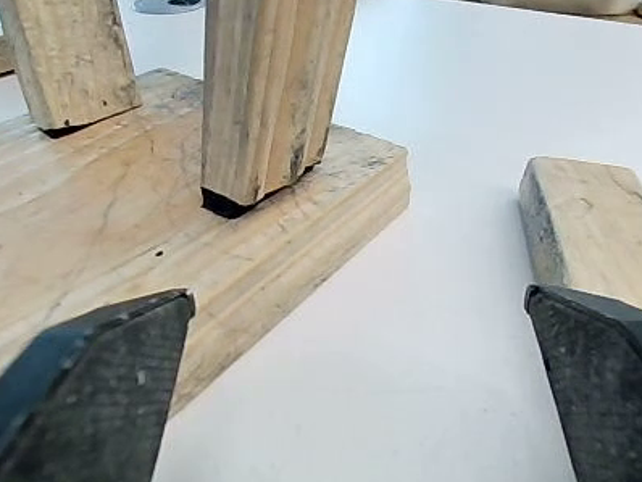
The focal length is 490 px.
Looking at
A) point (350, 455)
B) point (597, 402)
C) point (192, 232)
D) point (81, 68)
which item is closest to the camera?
point (597, 402)

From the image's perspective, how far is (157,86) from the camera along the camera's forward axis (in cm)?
23.6

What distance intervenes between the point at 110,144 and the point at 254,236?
0.282 ft

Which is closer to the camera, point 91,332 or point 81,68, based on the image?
point 91,332

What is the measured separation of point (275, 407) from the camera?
122 millimetres

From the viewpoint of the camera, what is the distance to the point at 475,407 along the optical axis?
11.9cm

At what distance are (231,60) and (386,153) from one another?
0.228 feet

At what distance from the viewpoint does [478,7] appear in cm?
41.9

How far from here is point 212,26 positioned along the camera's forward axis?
0.13 m

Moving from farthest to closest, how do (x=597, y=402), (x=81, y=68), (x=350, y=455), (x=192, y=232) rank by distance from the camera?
(x=81, y=68) > (x=192, y=232) > (x=350, y=455) > (x=597, y=402)

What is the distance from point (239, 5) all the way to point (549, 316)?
0.317 ft

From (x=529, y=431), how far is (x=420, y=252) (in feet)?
0.24

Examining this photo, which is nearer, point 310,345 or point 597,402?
point 597,402

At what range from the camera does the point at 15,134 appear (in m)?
0.20

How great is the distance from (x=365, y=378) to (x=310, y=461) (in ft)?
0.09

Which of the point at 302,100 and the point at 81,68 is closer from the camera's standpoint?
the point at 302,100

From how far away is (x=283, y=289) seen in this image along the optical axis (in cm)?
14.3

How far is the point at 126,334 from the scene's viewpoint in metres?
0.08

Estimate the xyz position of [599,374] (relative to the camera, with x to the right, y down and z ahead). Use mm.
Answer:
(42, 20, 71)

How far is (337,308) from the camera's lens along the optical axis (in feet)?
0.49

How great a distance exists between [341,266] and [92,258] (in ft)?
0.24

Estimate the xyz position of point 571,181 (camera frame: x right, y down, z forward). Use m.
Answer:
(0.085, -0.020, 0.164)

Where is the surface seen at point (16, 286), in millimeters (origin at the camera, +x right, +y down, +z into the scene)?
(-78, 12, 131)
